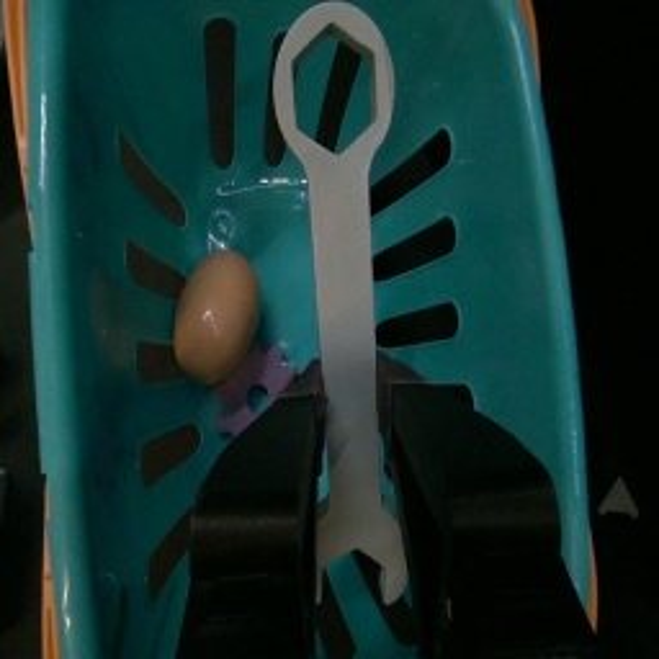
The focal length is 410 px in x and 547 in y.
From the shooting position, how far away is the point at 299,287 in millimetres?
246

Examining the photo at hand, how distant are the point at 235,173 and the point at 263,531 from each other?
19.7 centimetres

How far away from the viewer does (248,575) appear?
0.232ft

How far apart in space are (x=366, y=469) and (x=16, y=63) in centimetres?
13.5

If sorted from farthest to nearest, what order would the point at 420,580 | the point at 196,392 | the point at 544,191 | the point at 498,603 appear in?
the point at 196,392 → the point at 544,191 → the point at 420,580 → the point at 498,603

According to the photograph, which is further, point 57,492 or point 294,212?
point 294,212

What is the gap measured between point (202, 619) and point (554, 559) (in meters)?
0.061

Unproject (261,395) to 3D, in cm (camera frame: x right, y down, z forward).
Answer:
(-4.1, 2.9, 23.5)

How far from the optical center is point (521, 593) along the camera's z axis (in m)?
0.067

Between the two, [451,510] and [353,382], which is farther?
[353,382]

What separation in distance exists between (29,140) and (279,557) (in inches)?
4.21

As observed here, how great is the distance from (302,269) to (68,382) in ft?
0.504

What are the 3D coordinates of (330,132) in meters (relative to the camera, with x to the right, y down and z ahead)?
(0.000, -0.084, 0.233)

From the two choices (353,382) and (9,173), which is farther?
(9,173)

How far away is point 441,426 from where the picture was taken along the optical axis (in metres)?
0.092

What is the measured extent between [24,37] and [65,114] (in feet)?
0.063

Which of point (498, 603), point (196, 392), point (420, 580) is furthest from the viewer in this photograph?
point (196, 392)

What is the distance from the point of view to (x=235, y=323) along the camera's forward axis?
210 mm

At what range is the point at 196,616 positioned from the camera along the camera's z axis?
0.067 meters

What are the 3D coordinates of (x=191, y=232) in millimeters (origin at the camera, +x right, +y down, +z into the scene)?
(-79, -40, 229)

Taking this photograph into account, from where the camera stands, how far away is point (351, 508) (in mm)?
123

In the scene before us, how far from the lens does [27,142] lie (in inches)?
4.29

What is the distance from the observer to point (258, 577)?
0.071 metres
